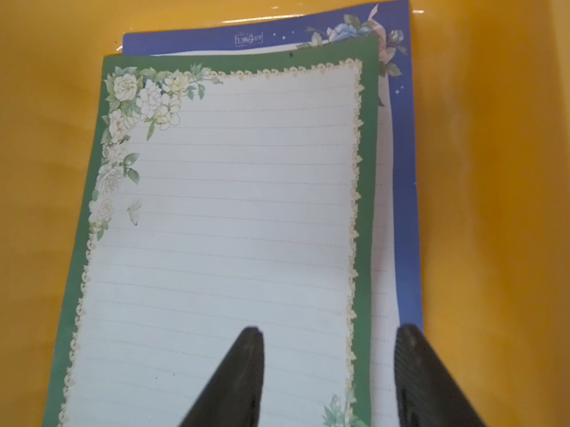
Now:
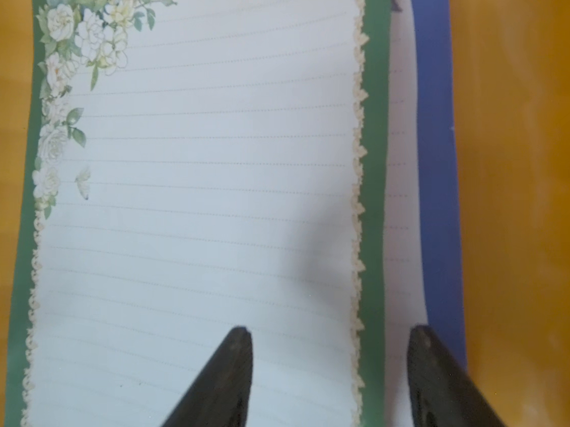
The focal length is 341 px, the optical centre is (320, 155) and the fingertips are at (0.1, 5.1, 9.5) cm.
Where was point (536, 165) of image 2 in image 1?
[466, 207]
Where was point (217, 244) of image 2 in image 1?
[242, 260]
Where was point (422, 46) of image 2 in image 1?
[396, 130]
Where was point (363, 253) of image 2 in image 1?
[357, 265]
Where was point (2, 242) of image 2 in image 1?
[58, 259]
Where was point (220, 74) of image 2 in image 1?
[254, 136]
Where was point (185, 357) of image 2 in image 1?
[209, 349]
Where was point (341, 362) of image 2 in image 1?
[337, 344]
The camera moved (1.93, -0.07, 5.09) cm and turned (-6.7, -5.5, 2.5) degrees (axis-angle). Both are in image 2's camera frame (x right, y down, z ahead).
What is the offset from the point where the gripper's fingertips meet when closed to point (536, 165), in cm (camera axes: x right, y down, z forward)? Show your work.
Match in image 1: (466, 207)
Lens distortion: small
Corrected for the turn = (466, 207) rotated by (6.7, 5.5, -2.5) degrees = (506, 161)
Shift in x = 506 − 536 = -30 px
Pixels from centre = 506 − 320 = 186 px
Depth = (focal length × move right − pixels from centre × move ahead) ÷ shift = (341 × 1.93 − 186 × 5.09) ÷ (-30) = (658.13 − 946.74) ÷ (-30) = -288.61 ÷ (-30) = 9.6 cm
Right of the camera = (x − centre x) × depth ÷ focal length = (536 − 320) × 9.6 ÷ 341 = 6.1 cm
Down from the camera = (y − centre y) × depth ÷ focal length = (165 − 155) × 9.6 ÷ 341 = 0.3 cm
Offset = (right, down, depth) − fingertips = (6.1, 0.3, 9.6) − (0.1, 5.1, 9.5) = (6.0, -4.8, 0.1) cm
Between the fingers? no
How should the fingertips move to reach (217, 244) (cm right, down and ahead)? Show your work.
Match in image 1: (242, 260)
Lens distortion: small
Corrected for the turn = (242, 260) rotated by (6.7, 5.5, -2.5) degrees = (281, 219)
Shift in x = 281 − 217 = 64 px
Pixels from centre = 281 − 320 = -39 px
Depth = (focal length × move right − pixels from centre × move ahead) ÷ shift = (341 × 1.93 − (-39) × 5.09) ÷ 64 = (658.13 − (-198.51)) ÷ 64 = 856.64 ÷ 64 = 13.4 cm
Right of the camera ≈ -4.0 cm
Down from the camera ≈ 3.3 cm
Offset = (right, down, depth) − fingertips = (-4.0, 3.3, 13.4) − (0.1, 5.1, 9.5) = (-4.1, -1.8, 3.9) cm
Between the fingers? no
